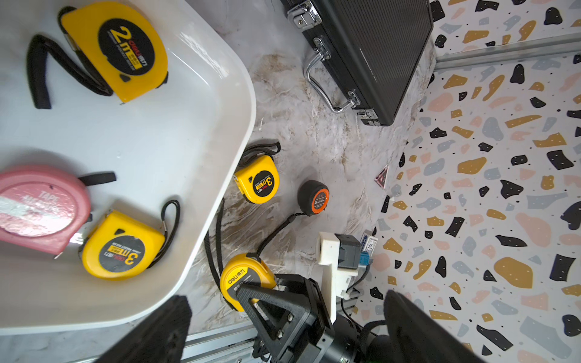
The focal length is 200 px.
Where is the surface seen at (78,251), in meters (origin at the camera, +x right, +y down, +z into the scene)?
(-0.198, 0.055, 0.193)

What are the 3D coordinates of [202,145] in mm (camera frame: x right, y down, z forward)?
(-100, -48, 240)

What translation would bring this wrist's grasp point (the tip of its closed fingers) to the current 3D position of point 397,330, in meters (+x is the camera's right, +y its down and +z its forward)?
(0.046, 0.005, -0.010)

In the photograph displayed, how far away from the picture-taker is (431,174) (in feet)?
2.010

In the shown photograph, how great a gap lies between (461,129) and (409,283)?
0.444 m

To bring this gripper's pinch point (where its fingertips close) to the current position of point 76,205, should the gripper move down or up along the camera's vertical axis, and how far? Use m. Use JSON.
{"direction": "up", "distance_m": 0.038}

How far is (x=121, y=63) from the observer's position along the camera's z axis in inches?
6.34

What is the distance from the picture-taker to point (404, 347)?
3.24 inches

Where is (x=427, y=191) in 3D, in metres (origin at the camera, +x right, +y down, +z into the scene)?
(0.421, 0.007, 0.612)

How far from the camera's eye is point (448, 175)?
0.584m

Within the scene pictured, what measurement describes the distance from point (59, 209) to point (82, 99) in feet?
0.287

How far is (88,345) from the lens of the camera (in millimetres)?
223

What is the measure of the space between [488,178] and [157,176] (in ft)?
2.399

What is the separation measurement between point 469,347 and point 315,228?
47.6 centimetres

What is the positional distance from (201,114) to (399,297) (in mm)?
238

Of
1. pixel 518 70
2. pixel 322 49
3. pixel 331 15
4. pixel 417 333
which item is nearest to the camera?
pixel 417 333

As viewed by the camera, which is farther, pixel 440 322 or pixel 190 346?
pixel 440 322

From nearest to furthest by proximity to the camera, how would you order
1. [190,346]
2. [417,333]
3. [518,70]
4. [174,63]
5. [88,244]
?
[417,333] < [88,244] < [174,63] < [190,346] < [518,70]

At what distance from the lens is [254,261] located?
240mm

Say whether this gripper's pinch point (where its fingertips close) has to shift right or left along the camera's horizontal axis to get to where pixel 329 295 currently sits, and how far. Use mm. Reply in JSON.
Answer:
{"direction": "right", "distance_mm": 49}

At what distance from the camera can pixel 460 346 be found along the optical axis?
0.062m

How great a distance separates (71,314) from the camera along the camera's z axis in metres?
0.162

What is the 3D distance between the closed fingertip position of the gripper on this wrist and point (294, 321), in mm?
149

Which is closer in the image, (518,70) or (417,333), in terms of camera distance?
(417,333)

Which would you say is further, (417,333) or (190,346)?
(190,346)

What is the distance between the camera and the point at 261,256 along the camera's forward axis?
1.158 ft

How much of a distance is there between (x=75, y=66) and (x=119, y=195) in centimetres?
10.6
